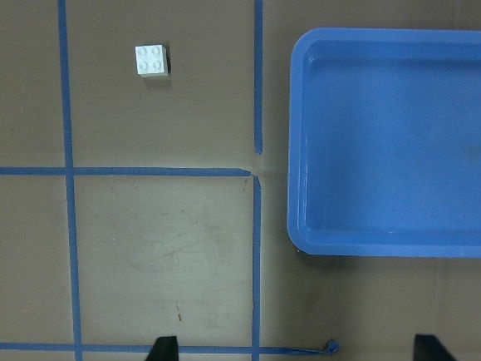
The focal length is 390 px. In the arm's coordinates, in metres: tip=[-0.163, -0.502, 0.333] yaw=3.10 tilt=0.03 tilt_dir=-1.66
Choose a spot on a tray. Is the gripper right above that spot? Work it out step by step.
Tray: at (407, 140)
Going straight down, the gripper lands at: (279, 225)
Offset right in the picture ≈ 0.161 m
Offset up in the picture ≈ 0.103 m
Picture right, in the arm's axes = (cos(yaw), sin(yaw)) = (cos(3.10), sin(3.10)) = (-0.999, 0.042)
Picture up, in the arm's axes = (-sin(yaw), cos(yaw)) = (-0.042, -0.999)
Move = offset right × picture right + offset up × picture up = 0.161 × (-0.999, 0.042) + 0.103 × (-0.042, -0.999) = (-0.165, -0.096) m
Goal = tip + move = (-0.163, -0.502) + (-0.165, -0.096) = (-0.328, -0.598) m
Distance to move = √((-0.165)² + (-0.096)²) = 0.191 m
Lined up (within 0.02 m)? 0.191 ≥ 0.02, so no
